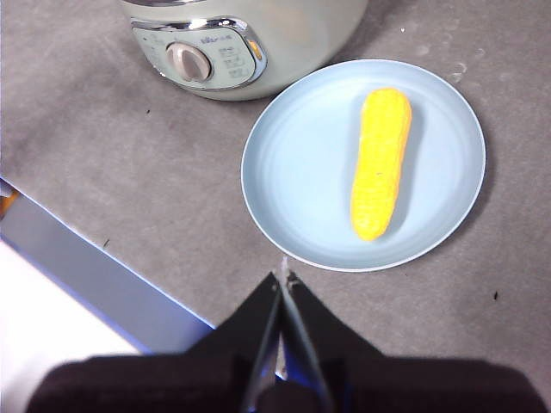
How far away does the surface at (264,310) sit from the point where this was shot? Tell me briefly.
That's 3.9 inches.
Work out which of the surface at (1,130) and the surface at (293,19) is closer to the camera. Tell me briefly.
The surface at (293,19), by the look of it.
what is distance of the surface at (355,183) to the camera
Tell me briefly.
Depth: 11.9 inches.
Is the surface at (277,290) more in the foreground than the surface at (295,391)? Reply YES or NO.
NO.
